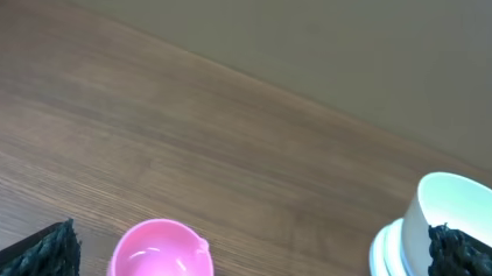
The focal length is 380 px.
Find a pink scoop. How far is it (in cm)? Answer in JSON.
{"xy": [160, 270], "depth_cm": 28.6}
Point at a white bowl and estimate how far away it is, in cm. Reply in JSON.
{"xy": [455, 203], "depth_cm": 39.1}
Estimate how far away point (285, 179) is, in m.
0.450
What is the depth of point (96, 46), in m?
0.535
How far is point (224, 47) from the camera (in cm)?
62.7
